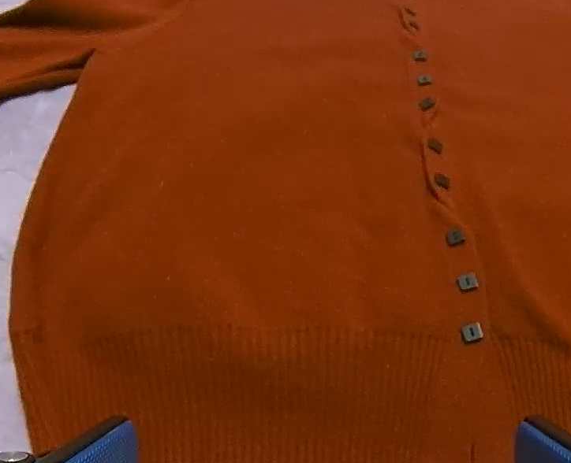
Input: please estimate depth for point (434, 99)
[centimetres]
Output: ~38.7 cm
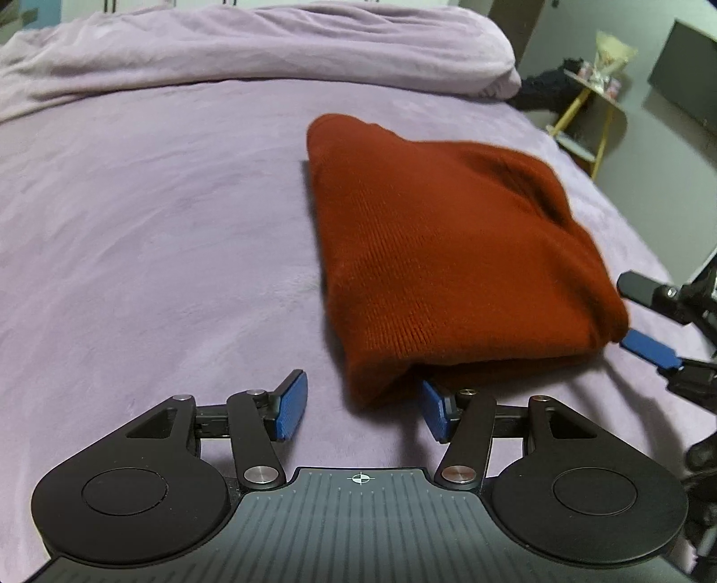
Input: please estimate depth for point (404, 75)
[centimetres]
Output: ~53.1 cm
